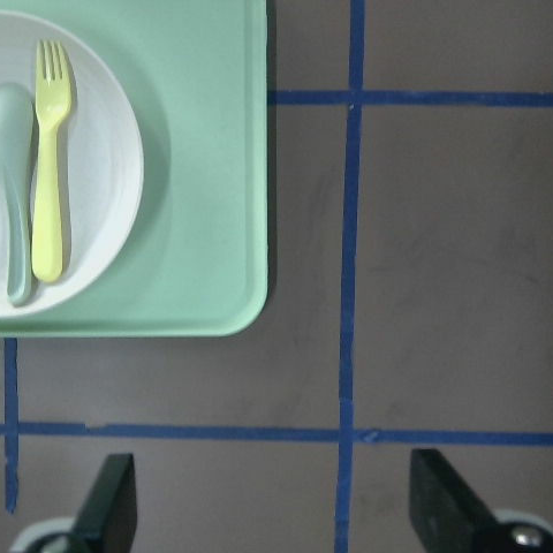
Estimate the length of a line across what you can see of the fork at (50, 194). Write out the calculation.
Real size ≈ 16.0 cm
Edges: (48, 281), (54, 42)
Size in pixels = √((54 − 48)² + (281 − 42)²) = 239 px
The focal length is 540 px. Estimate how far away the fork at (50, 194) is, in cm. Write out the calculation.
Depth = focal length × real size / size in pixels = 540 × 16.0 / 239 = 36.2 cm
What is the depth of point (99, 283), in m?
0.39
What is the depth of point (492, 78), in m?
0.37
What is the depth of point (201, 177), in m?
0.38
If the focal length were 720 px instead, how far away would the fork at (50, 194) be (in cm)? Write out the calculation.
Depth = focal length × real size / size in pixels = 720 × 16.0 / 239 = 48.2 cm
